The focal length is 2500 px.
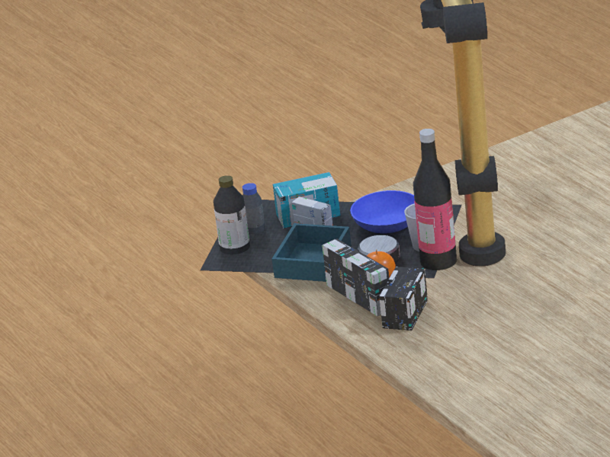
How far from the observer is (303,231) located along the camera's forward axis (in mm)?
5261

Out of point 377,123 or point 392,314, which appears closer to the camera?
point 392,314

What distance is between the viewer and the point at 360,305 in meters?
5.033

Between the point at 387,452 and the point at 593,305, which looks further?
the point at 387,452

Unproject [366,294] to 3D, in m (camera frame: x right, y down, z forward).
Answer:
(0.123, 0.132, 4.995)

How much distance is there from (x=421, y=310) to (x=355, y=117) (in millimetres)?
2185

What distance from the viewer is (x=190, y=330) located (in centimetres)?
618.6

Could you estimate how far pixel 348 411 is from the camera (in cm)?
579.6

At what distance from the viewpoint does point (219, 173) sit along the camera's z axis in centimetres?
690.3

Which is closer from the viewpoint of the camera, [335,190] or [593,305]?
[593,305]

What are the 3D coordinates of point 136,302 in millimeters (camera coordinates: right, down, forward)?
(-429, 187, 6337)

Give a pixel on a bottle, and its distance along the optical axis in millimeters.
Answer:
(434, 209), 5053 millimeters

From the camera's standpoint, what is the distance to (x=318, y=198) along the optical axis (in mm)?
5334

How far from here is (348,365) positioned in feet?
19.591

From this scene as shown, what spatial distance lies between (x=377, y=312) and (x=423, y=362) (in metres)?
0.205

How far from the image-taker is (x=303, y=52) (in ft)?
24.697

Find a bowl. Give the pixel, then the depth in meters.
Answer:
(382,211), 5.349 meters

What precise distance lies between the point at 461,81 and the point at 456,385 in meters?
0.610

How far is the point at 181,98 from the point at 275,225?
203.8 centimetres
